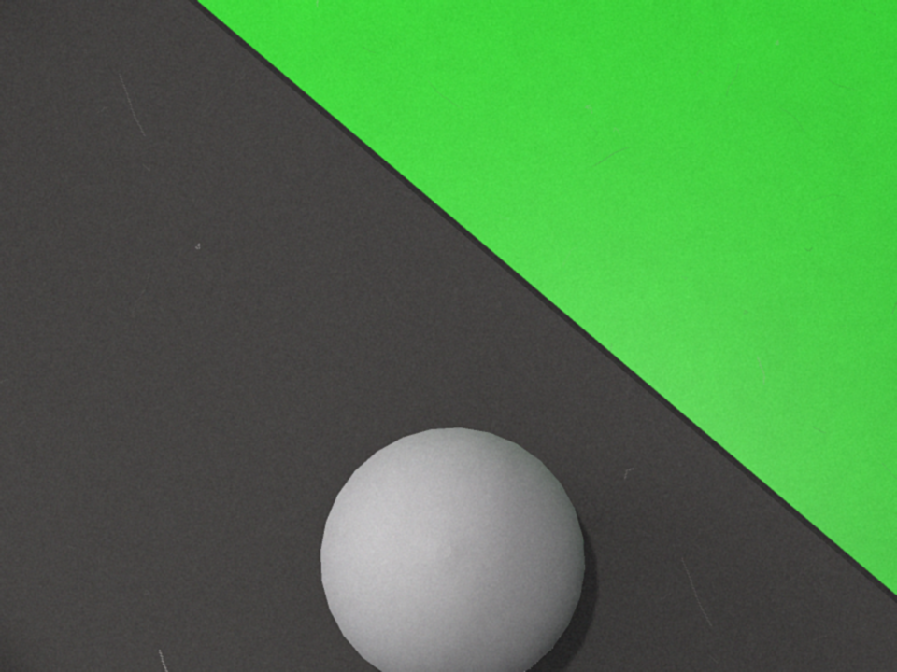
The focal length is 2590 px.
Comparing the point at (467, 529) and the point at (623, 195), the more distant object is the point at (623, 195).
The vector from the ball at (452, 555) to the point at (576, 520) has a length of 1.7 in.
Looking through the camera, the ball at (452, 555) is about 25.1 in away.
From the camera's viewpoint, the closer of the point at (224, 199) and the point at (553, 278) is the point at (224, 199).
Measured from the camera, the point at (576, 520) is 26.2 in away.
The point at (423, 666) sits 25.6 in from the camera.
The point at (135, 167) lies at roughly 28.7 in from the camera.
The 3D distance between the point at (467, 529) and the point at (423, 666) comes to 1.5 in.
